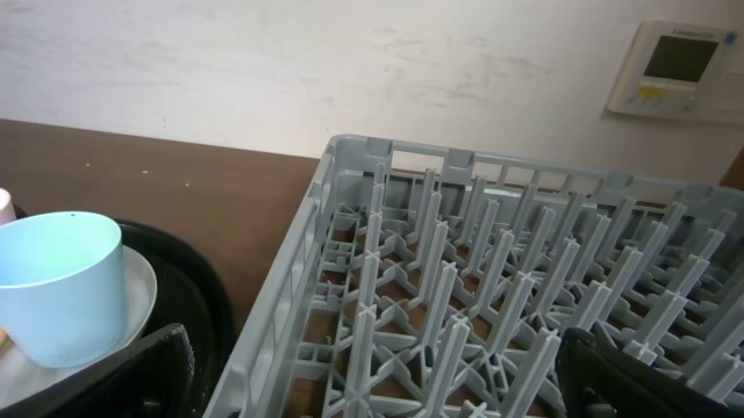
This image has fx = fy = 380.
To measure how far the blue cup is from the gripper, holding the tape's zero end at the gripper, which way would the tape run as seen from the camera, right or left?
left
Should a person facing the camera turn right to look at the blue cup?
yes
